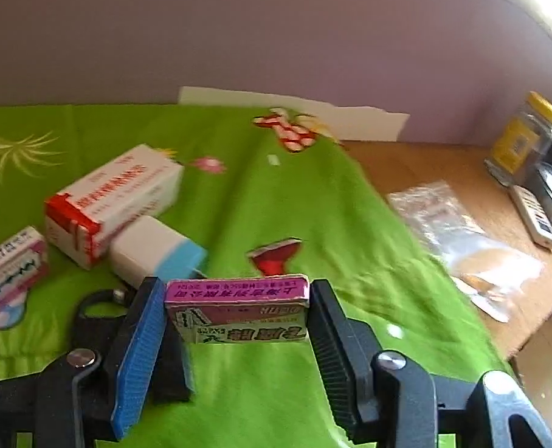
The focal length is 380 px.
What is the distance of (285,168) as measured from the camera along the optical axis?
287mm

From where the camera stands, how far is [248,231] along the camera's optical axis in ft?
0.749

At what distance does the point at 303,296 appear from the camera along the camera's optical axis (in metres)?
0.109

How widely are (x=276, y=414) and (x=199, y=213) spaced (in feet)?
0.412

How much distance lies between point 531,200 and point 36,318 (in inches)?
24.86

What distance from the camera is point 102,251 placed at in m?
0.172

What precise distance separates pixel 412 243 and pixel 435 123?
1.048 ft

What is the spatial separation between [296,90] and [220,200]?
0.179m

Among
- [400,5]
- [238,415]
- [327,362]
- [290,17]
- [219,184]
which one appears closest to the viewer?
[327,362]

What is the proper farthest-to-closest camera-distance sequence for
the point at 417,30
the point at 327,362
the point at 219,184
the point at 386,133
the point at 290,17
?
1. the point at 386,133
2. the point at 417,30
3. the point at 290,17
4. the point at 219,184
5. the point at 327,362

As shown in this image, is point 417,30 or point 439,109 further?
point 439,109

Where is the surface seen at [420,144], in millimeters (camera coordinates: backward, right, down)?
(-522, 218, -113)

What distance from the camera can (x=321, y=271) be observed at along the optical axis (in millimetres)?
226

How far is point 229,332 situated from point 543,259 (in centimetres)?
49.8

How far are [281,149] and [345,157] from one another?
60 millimetres

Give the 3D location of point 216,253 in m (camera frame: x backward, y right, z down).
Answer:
(-0.207, -0.033, 0.016)

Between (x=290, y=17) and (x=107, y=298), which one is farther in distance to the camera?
(x=290, y=17)

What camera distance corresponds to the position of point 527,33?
0.447m

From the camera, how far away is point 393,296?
0.225 meters

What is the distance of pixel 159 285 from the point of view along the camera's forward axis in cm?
11.1

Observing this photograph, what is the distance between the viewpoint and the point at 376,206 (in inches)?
11.09

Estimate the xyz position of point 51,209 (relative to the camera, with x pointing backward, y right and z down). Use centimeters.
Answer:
(-15.5, -10.6, -0.5)

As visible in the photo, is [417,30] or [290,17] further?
[417,30]
